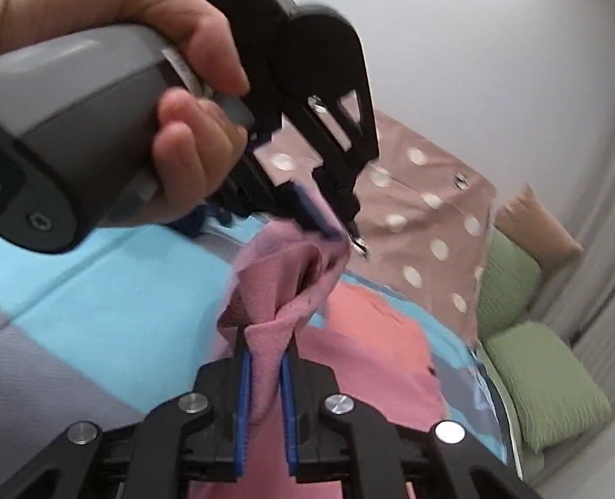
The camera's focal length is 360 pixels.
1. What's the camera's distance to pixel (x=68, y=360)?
Approximately 7.4 in.
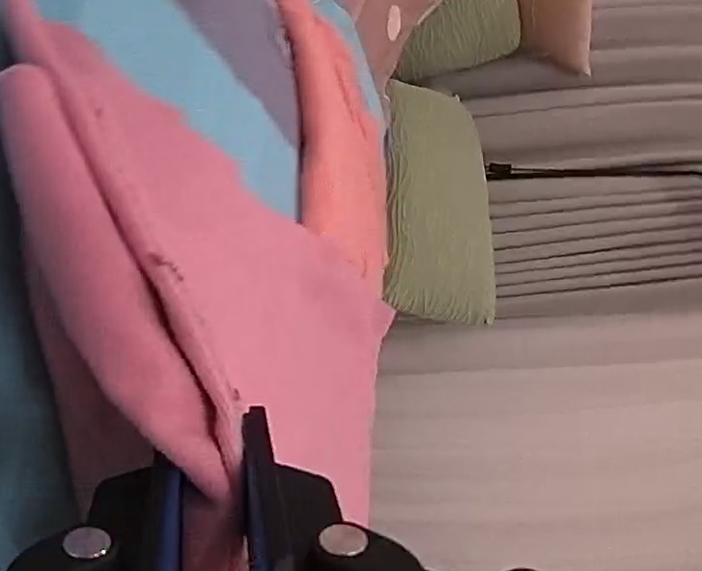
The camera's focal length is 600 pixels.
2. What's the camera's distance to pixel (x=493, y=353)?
Approximately 55.3 in.
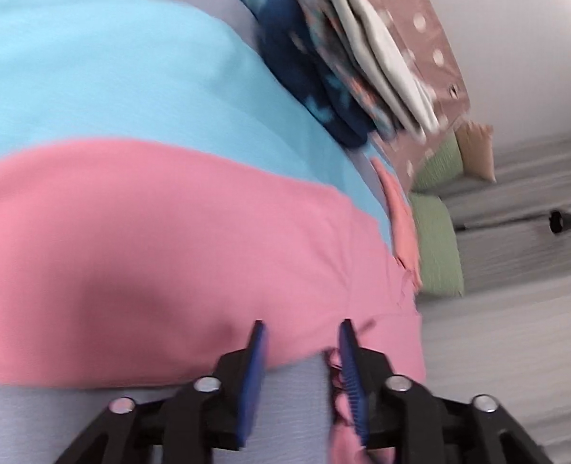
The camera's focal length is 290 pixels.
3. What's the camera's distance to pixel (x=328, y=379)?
Approximately 8.9 in.
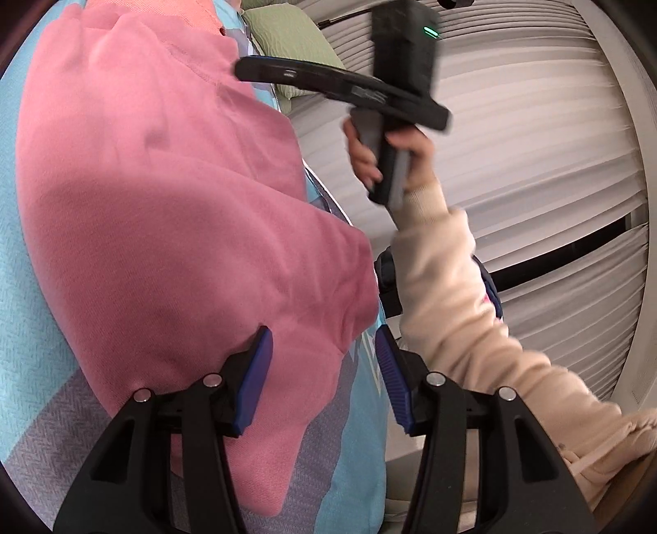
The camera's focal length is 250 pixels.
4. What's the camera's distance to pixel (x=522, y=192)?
Approximately 36.4 in.
